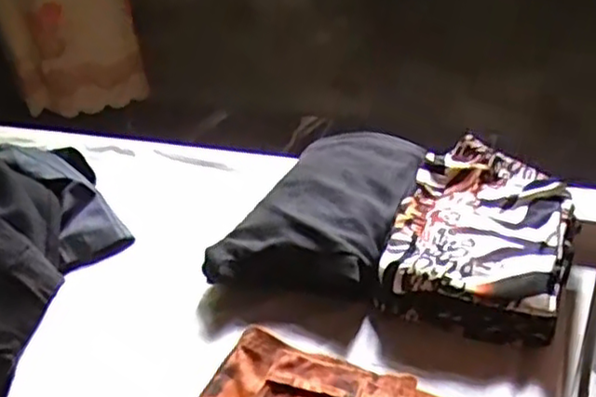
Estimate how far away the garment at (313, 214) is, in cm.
76.8
